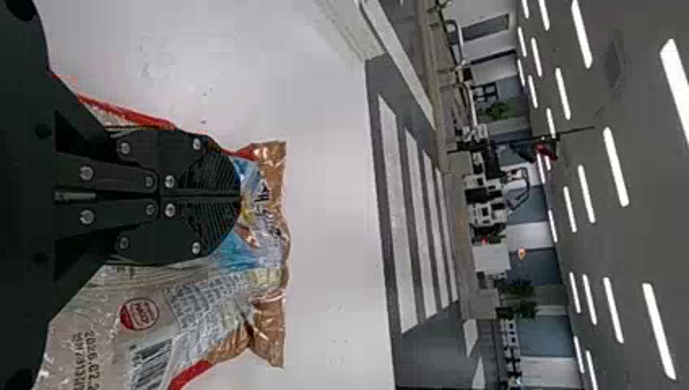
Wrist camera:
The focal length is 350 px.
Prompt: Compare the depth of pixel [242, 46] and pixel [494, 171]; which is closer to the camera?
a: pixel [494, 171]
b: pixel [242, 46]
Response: b

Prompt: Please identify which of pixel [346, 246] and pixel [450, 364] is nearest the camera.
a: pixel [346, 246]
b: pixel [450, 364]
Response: a

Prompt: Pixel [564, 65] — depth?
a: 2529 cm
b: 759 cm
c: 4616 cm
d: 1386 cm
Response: b

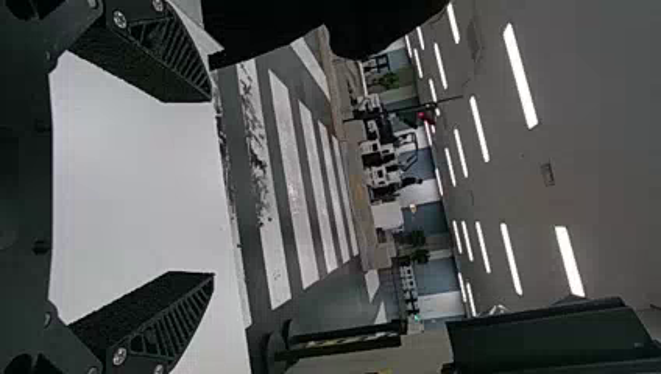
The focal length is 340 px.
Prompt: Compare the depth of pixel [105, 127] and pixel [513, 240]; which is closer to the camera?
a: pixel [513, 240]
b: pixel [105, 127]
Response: b

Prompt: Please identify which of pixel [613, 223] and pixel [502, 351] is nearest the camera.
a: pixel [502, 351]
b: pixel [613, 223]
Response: a

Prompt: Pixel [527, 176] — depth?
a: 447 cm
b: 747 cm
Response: a

